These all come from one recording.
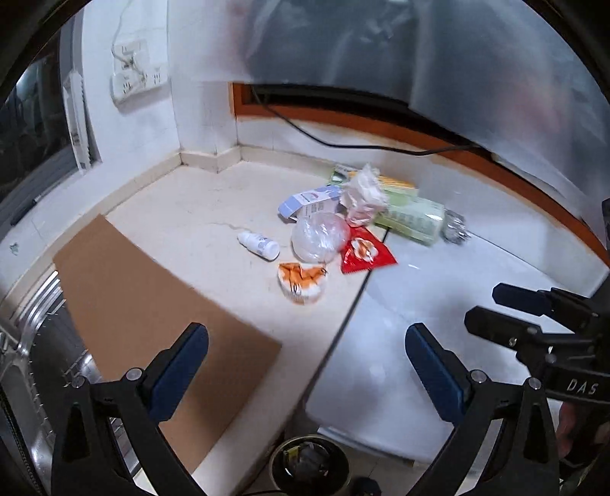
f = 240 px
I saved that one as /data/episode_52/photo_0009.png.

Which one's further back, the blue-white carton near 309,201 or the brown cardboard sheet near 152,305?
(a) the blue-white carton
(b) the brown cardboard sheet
a
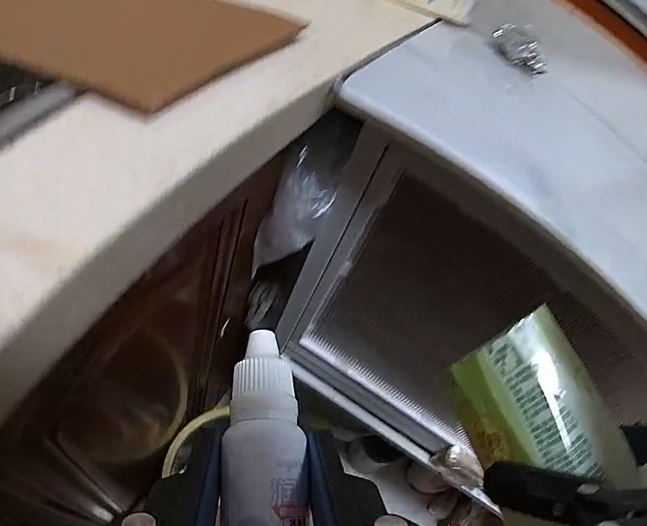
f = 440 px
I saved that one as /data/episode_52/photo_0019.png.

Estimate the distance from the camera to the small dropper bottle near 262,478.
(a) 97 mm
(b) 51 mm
a
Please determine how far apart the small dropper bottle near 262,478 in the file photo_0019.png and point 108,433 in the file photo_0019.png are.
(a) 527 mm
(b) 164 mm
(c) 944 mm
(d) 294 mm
d
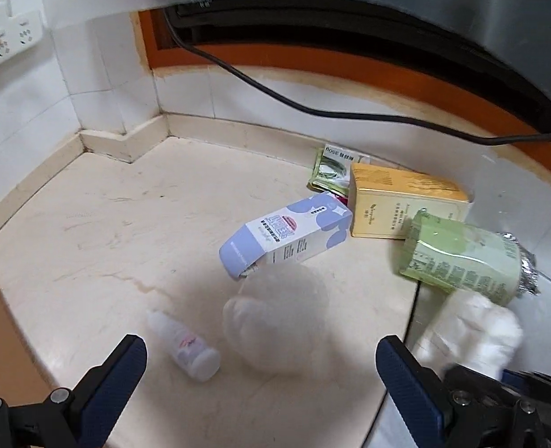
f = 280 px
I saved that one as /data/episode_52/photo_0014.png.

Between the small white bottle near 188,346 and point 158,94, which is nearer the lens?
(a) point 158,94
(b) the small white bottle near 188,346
b
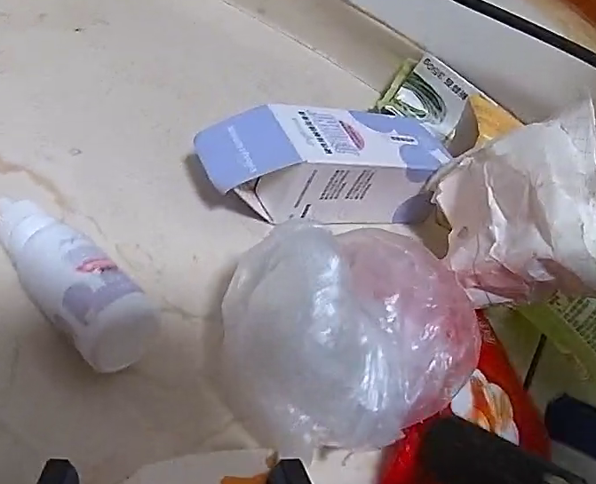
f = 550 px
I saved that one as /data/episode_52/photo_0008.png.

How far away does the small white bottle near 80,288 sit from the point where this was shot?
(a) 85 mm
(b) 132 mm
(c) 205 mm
b
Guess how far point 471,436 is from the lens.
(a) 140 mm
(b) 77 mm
a
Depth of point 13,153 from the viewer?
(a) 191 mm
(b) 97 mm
a
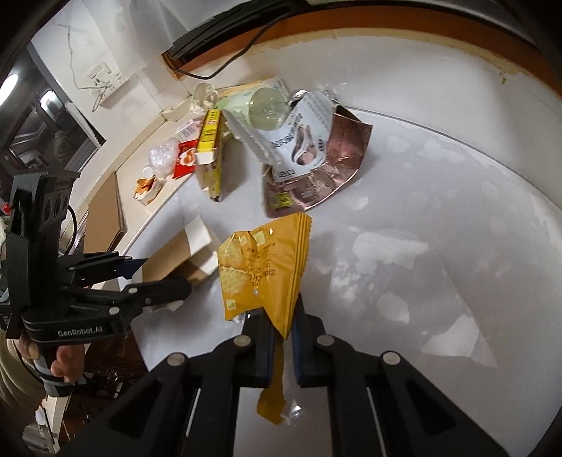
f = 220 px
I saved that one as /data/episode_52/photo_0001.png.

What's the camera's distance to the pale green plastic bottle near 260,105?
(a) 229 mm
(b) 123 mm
a
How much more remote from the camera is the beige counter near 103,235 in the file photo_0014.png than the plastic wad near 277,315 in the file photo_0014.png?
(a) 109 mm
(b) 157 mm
a
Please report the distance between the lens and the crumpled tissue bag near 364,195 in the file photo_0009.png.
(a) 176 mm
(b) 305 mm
b
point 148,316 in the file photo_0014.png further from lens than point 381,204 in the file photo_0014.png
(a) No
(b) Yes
a
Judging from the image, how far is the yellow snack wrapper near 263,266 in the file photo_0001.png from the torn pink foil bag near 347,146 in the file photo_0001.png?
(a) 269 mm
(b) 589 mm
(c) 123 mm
c
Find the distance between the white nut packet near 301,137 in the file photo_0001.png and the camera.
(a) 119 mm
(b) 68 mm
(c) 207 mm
c
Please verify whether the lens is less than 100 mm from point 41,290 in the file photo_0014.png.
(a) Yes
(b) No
b
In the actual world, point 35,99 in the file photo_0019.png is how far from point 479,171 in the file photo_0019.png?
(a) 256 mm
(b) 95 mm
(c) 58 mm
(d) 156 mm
a
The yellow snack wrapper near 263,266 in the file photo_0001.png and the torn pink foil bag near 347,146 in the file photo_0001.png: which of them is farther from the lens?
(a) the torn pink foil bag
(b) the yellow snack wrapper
a
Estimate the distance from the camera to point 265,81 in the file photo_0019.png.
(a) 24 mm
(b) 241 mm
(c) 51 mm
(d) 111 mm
b
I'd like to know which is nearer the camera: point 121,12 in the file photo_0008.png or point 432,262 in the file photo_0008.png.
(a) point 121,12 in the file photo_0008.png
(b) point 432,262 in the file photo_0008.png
b
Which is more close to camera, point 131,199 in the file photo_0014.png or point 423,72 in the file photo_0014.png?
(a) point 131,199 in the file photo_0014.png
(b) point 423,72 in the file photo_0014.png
b
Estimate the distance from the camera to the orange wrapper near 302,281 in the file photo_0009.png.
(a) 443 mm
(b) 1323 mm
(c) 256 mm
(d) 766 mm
c
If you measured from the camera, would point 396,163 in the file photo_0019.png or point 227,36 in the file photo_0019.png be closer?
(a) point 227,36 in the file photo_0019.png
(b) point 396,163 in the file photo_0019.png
a
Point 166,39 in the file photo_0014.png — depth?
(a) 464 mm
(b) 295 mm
b
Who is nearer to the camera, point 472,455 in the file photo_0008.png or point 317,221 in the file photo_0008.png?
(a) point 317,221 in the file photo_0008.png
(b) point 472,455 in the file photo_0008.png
b
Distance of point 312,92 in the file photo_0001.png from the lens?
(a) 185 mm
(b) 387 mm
a
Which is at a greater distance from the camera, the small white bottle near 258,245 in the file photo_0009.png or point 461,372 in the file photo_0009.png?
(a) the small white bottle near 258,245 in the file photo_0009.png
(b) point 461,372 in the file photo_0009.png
a
